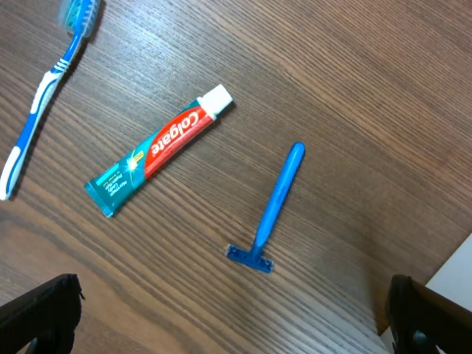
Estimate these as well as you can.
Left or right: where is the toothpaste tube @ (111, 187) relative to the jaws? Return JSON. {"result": "left"}
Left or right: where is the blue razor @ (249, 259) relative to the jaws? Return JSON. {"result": "right"}
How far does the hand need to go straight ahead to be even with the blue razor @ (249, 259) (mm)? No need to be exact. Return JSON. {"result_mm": 140}
